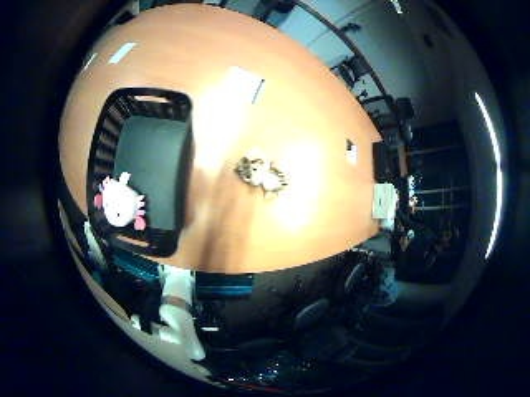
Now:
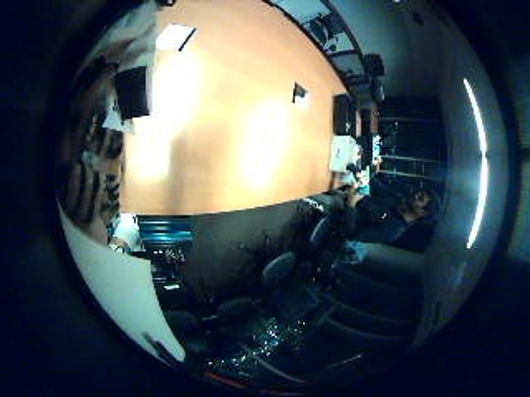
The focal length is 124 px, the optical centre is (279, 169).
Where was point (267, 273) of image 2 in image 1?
[301, 318]
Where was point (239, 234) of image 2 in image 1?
[272, 278]
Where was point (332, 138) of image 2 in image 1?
[374, 186]
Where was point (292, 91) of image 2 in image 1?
[344, 147]
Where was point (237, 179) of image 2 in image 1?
[304, 237]
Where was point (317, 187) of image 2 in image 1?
[361, 236]
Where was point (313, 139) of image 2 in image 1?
[360, 191]
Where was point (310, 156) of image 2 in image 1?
[358, 207]
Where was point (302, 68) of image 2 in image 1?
[348, 122]
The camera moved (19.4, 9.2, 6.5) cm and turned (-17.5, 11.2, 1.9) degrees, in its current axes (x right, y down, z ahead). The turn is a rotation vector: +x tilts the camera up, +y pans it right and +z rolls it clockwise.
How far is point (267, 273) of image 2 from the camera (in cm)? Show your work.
In image 1: (301, 318)
Lens distortion: too large to triangulate
Depth by eye ≈ 104.6 cm
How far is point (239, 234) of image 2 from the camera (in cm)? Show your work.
In image 1: (272, 278)
Lens distortion: too large to triangulate
Depth by eye ≈ 137.7 cm
